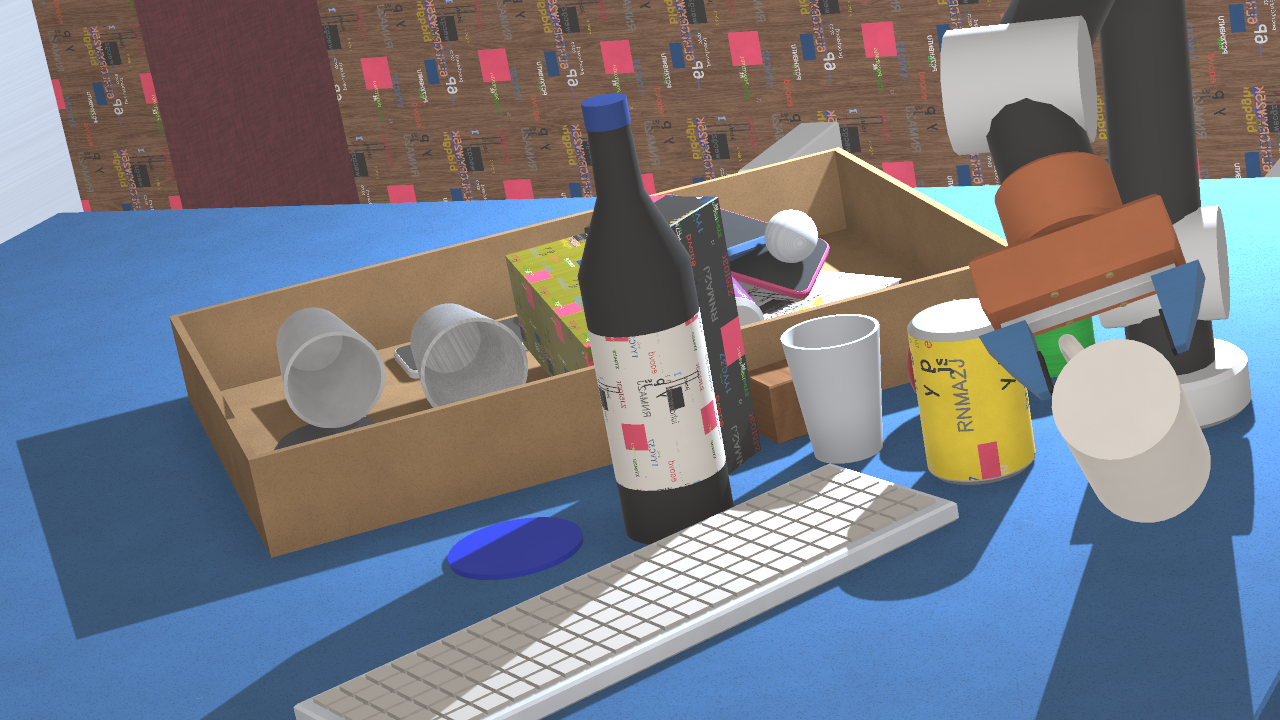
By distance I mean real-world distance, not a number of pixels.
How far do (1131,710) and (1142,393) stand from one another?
0.18 metres

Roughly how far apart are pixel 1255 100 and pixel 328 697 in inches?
155.44

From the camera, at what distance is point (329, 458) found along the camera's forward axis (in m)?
2.02

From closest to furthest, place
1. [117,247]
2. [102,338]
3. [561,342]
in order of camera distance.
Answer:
[561,342], [102,338], [117,247]

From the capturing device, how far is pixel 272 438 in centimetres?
225.5

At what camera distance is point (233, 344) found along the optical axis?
7.816 ft

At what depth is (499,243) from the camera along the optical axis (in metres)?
2.43

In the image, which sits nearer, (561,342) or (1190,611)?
(1190,611)

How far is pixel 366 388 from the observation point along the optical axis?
2.16 m

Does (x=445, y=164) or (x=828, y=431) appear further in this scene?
(x=445, y=164)

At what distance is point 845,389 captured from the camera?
1979 millimetres

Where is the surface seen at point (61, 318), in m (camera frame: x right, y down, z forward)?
(-0.545, -0.039, 2.689)

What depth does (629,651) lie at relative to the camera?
1.74 m

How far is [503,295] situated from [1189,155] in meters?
0.70

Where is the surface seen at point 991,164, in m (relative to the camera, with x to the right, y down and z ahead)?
(0.696, -0.387, 5.654)

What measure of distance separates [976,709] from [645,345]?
1.242ft

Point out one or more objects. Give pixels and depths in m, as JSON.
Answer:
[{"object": "cup", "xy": [465, 354], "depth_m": 2.281}, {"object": "can", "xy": [967, 398], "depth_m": 1.902}]

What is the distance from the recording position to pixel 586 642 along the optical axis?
1754 millimetres
